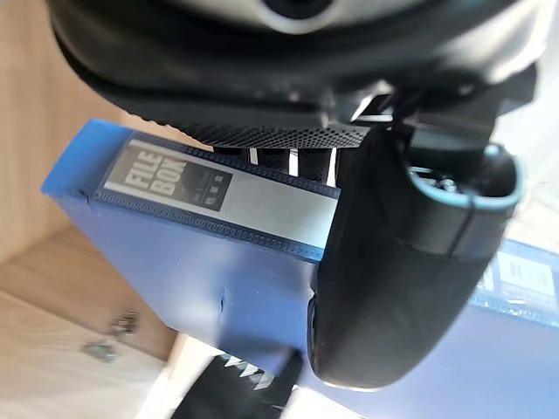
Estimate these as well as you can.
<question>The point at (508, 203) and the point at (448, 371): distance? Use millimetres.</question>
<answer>Straight line: 151 millimetres.</answer>
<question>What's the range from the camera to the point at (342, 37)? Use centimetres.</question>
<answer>4.4 centimetres or so.</answer>
